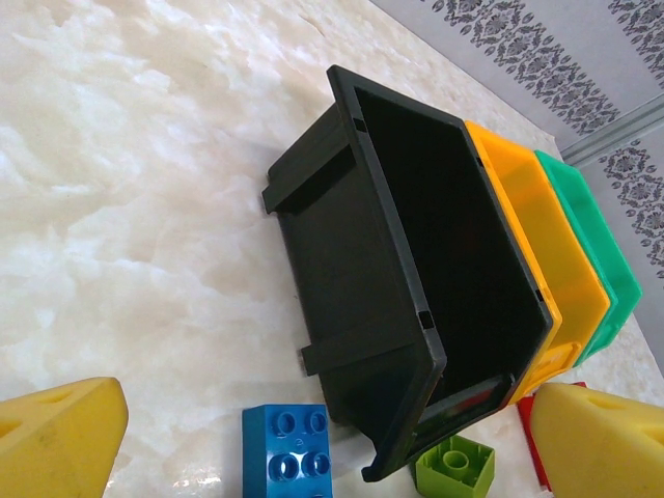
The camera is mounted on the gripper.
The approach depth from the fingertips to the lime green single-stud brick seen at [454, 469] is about 6.9 cm.
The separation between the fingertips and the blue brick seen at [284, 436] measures 8.0 cm.
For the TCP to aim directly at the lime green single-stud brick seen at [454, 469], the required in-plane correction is 6.5 cm right and 11.9 cm down.
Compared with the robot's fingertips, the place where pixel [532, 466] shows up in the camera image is lower.
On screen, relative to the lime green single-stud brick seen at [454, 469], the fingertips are higher.
